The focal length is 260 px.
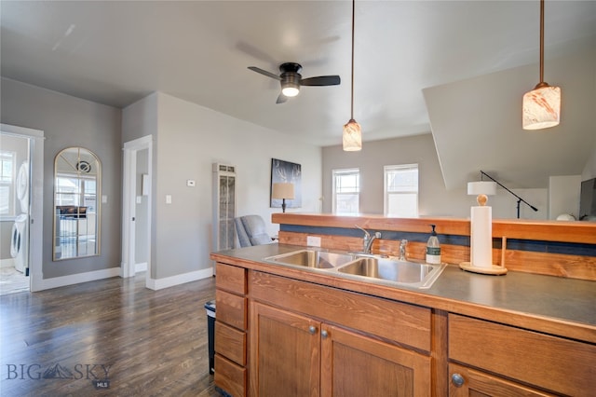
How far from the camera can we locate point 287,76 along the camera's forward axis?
111 inches

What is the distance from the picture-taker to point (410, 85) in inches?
130

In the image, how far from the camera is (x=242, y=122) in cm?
473

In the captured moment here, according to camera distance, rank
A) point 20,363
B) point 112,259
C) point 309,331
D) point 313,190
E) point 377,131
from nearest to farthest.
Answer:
point 309,331 → point 20,363 → point 112,259 → point 377,131 → point 313,190

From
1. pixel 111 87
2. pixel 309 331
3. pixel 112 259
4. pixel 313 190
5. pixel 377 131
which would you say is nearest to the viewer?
pixel 309 331

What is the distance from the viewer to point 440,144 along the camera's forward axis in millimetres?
4199

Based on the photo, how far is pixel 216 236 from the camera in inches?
164

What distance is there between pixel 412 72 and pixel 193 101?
9.63ft

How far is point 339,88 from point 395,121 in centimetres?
184

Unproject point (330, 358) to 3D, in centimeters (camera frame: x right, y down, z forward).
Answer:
(14, 72, 119)

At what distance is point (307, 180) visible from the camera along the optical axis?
6.54 meters

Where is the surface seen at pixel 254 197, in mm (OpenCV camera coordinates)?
(-828, -27, 5066)

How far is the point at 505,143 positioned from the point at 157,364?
4.89 meters

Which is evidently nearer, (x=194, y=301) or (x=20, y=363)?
(x=20, y=363)

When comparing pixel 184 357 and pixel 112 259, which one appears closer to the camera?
pixel 184 357

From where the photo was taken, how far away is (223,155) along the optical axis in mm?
4406

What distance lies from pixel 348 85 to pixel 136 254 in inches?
167

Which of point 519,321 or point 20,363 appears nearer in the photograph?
point 519,321

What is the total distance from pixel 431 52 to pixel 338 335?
2.72m

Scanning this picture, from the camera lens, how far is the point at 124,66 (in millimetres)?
2879

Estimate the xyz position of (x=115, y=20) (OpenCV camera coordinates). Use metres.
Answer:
(-1.48, -1.45, 2.15)

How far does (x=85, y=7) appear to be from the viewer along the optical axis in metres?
2.01

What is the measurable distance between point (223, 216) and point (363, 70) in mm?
2920
